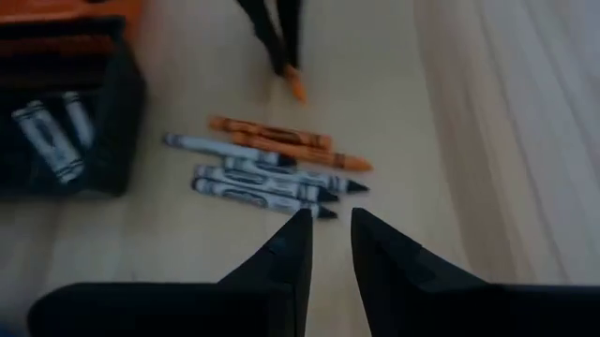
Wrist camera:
(1) Which way should I slide the picture under the crop box to centre the black tray at x=123, y=111, right or left?
Solution: right
(2) Would it be wrong to say the part of the black tray at x=123, y=111 is in the right half of the picture?
Solution: yes
